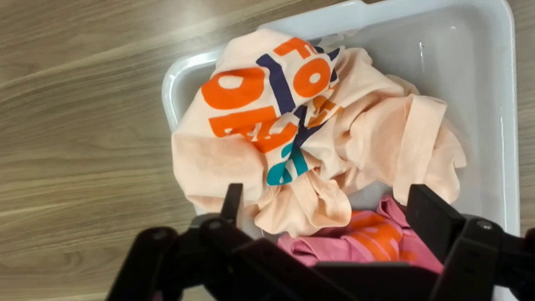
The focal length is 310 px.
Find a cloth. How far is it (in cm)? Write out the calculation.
Pixel: (303, 126)
Opposite edges: (185, 114), (455, 168)
Apparent size = sqrt((455 - 185)^2 + (168 - 114)^2) = 275 px
Physical size ≈ 23.6 cm
Distance from the camera = focal length * physical size / apparent size = 310 * 23.6 / 275 = 26.6 cm
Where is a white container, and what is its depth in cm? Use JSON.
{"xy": [437, 42], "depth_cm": 30.1}
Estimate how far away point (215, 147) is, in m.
0.27
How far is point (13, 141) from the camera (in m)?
0.43
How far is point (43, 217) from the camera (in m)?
0.46
